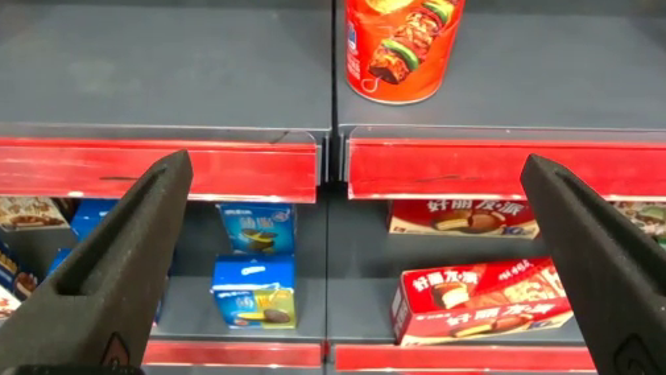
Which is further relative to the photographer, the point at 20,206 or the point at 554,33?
the point at 20,206

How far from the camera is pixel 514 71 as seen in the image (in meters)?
0.299

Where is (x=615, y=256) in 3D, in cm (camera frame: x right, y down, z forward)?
(5.7, 1.4, 8.6)

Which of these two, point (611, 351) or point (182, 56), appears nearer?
point (611, 351)

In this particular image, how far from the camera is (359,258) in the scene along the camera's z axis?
0.641 meters

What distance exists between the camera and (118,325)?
7.9 centimetres

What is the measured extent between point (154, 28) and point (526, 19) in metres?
0.292

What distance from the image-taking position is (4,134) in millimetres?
265

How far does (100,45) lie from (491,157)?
287 millimetres

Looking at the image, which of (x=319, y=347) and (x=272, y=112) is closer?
(x=272, y=112)

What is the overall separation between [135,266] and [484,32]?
0.317 meters

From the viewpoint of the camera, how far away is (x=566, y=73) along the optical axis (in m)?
0.300

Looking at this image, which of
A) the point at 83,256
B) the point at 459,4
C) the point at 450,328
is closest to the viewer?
the point at 83,256

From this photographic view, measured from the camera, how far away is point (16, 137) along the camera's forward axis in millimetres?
263

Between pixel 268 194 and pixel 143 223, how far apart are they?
18.5 cm

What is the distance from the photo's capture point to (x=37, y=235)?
64.3 cm

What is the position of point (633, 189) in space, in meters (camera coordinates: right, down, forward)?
(0.196, 0.001, 0.277)

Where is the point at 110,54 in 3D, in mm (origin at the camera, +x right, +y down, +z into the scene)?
(-161, -96, 306)

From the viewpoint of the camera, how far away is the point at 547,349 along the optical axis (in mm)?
567

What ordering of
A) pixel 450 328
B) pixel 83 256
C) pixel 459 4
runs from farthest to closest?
pixel 450 328 → pixel 459 4 → pixel 83 256

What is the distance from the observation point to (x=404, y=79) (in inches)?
10.38

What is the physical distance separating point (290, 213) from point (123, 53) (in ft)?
0.981

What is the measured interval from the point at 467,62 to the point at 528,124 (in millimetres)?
66
